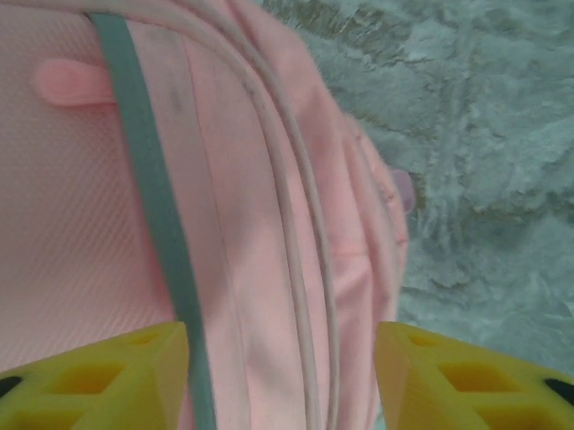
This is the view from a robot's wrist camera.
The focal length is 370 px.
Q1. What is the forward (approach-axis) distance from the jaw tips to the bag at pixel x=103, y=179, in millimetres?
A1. 33

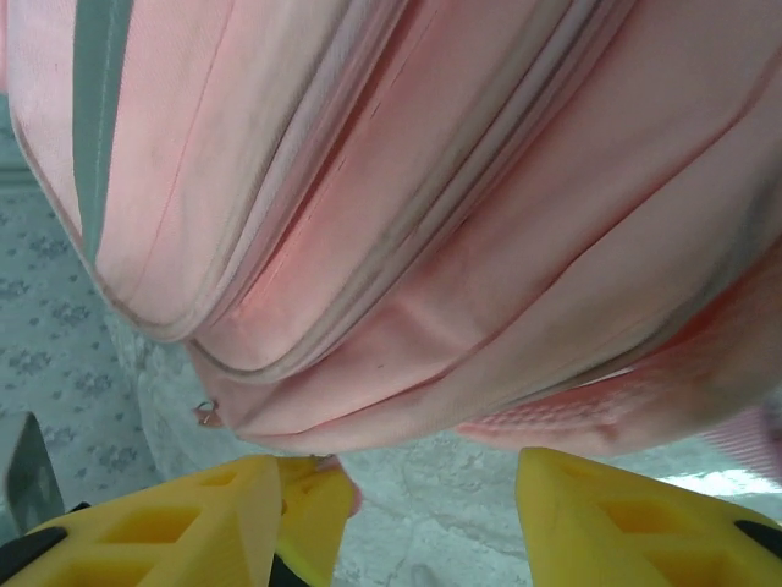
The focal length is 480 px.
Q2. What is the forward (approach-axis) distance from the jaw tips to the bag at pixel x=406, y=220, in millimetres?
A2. 41

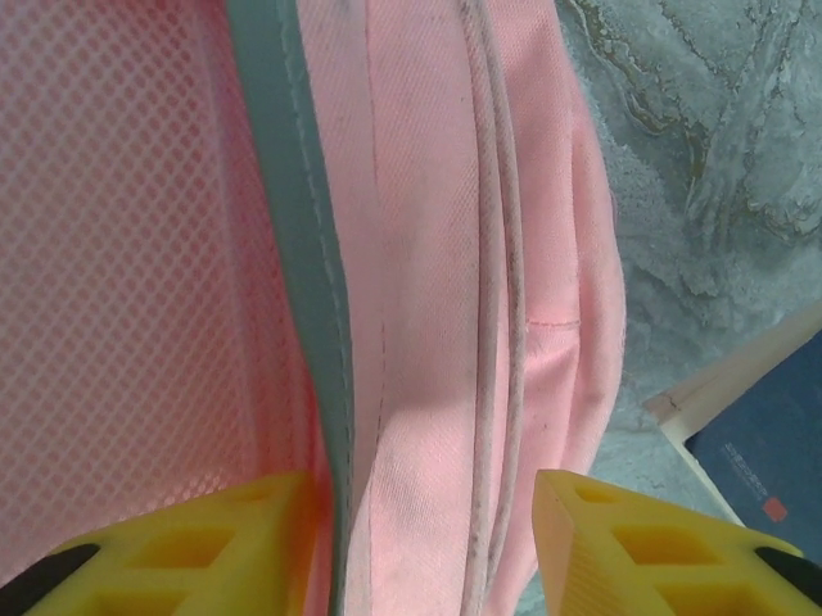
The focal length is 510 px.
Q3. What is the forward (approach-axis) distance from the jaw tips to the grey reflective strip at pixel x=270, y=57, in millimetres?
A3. 10

